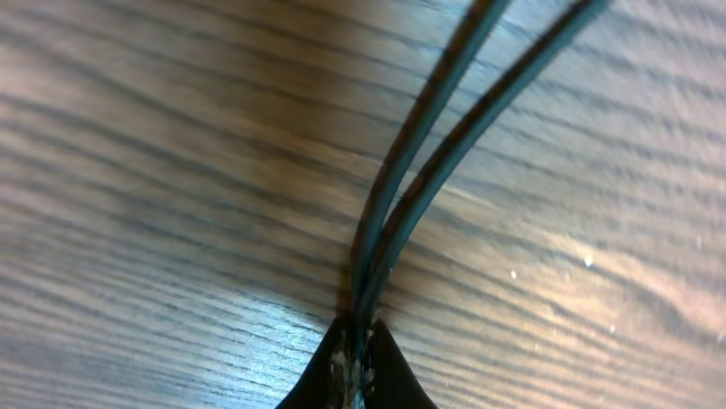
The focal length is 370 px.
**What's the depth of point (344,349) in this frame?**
75mm

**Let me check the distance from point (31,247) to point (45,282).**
9mm

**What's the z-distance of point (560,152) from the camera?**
83mm

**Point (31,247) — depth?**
81mm

